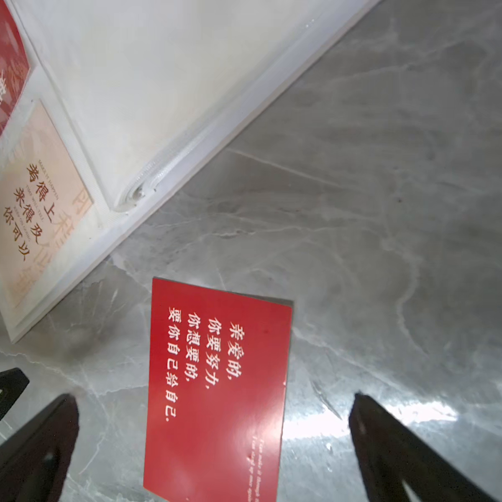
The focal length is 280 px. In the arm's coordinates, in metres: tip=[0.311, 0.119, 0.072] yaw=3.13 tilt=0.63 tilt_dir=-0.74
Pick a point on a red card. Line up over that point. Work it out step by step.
Red card: pixel (215, 403)
Where the gripper would land: (273, 342)
Error right in the picture ~ -0.036 m
Error up in the picture ~ -0.042 m
Picture right, in the arm's axes = (cos(yaw), sin(yaw)) = (cos(3.13), sin(3.13)) = (-1.000, 0.012)
Picture up, in the arm's axes = (-sin(yaw), cos(yaw)) = (-0.012, -1.000)
Move = error right * picture right + error up * picture up = -0.036 * (-1.000, 0.012) + (-0.042) * (-0.012, -1.000) = (0.037, 0.042) m
Goal = tip + move = (0.311, 0.119) + (0.037, 0.042) = (0.348, 0.161) m
Distance to move = sqrt(0.037**2 + 0.042**2) = 0.056 m
Lined up to begin with (within 0.02 m)? 0.056 >= 0.02, so no
